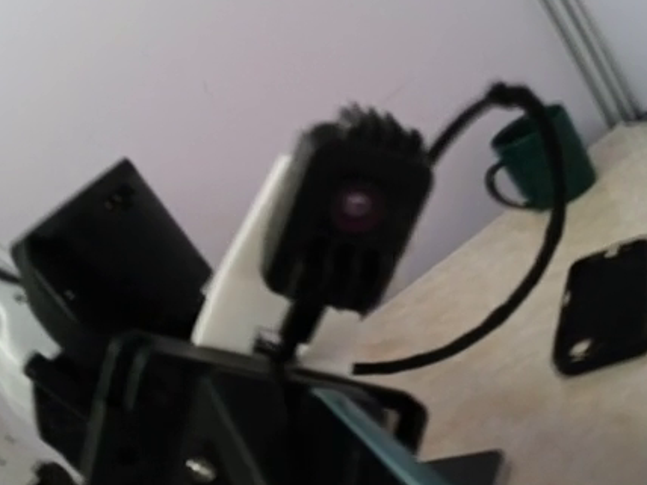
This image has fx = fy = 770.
Say which is nearer to the lens: point column 53, row 268 or the black phone case at column 606, row 304.
Answer:
Point column 53, row 268.
depth of point column 14, row 405
No need to be exact.
Answer:
352 mm.
What distance separates point column 117, row 106 from the camera? No need to be exact.
Answer:
786 mm.
Point column 180, row 260 and point column 463, row 299: how much farther off is the second one? No need to be exact.
Answer:
456 mm.
Taking point column 532, row 447 as the closer one, how much farther is point column 522, row 177? No need to be exact.
Answer:
304 mm.
How far does point column 532, row 447 sit from the black phone case at column 606, row 304? No need to be exact.
Answer:
145 mm.
